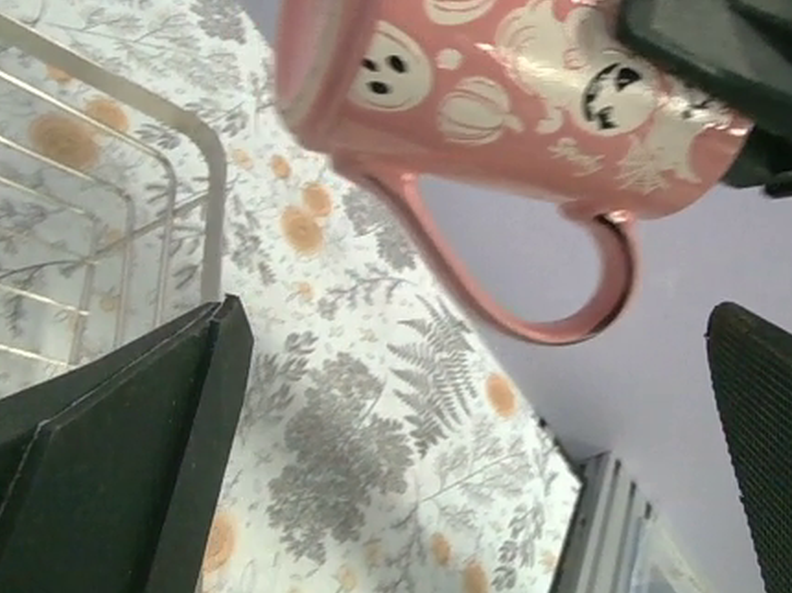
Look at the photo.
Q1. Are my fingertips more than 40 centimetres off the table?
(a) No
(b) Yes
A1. (a)

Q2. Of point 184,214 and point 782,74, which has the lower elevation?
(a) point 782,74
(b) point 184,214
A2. (b)

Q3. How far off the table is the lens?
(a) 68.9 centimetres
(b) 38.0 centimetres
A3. (b)

